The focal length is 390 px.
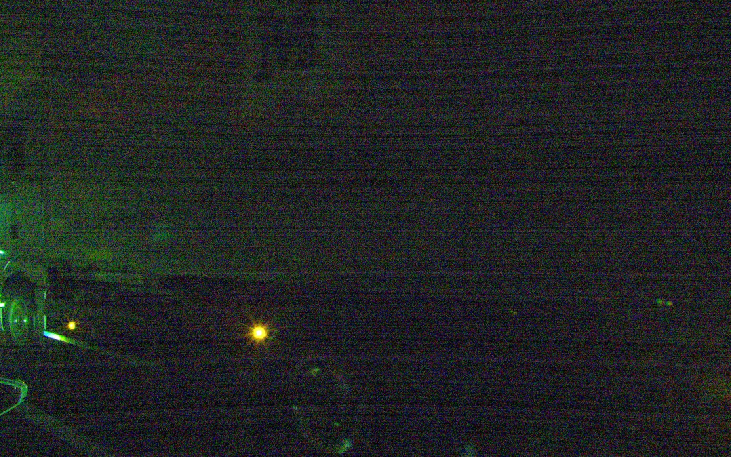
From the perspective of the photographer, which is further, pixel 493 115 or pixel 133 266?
pixel 133 266

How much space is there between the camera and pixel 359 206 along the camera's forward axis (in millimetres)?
2103

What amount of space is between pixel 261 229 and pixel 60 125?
316cm

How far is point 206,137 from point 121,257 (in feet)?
4.66

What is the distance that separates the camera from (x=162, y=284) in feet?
10.7

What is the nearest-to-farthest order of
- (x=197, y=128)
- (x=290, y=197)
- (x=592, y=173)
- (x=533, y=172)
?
(x=592, y=173)
(x=533, y=172)
(x=290, y=197)
(x=197, y=128)

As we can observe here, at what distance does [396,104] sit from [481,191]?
639 mm

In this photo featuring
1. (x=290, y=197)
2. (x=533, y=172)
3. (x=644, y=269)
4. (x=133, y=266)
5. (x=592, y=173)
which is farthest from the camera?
(x=133, y=266)

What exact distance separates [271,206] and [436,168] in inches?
43.5

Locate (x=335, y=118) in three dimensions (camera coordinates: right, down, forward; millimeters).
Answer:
(-168, -595, 2191)

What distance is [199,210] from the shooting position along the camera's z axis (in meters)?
2.82

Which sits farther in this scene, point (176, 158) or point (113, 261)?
point (113, 261)

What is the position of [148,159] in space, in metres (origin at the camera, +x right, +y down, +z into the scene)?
(-1.76, -0.54, 3.19)

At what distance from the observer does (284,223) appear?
2389 millimetres

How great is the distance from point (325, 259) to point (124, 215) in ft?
7.28

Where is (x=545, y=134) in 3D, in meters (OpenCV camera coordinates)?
(0.74, -0.37, 1.60)

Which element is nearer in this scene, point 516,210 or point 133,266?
point 516,210

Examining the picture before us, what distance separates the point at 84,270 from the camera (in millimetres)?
3875

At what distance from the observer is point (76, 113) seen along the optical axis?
3871 millimetres

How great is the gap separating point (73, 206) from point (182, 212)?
5.87ft

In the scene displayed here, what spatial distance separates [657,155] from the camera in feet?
4.60

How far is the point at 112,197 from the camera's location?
346 centimetres

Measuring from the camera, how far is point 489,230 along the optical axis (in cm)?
170
